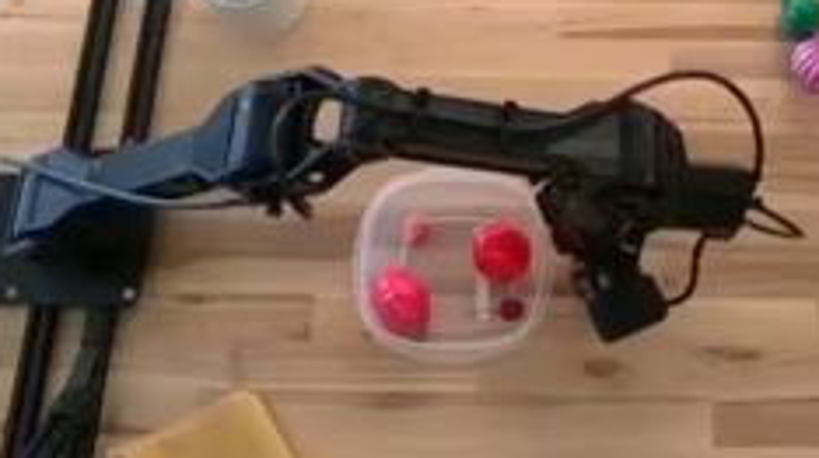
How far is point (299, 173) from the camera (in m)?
0.751
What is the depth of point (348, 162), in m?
0.764
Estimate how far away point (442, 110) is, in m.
0.763
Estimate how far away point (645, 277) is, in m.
0.931
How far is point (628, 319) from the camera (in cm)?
91.3
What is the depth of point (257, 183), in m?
0.766
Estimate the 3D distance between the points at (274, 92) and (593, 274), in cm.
31.7
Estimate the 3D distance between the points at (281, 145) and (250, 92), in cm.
4.9
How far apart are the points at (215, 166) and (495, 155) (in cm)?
20.1
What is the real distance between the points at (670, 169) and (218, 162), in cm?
32.8
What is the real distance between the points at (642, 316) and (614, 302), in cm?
2.6
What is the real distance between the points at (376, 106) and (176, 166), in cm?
18.6
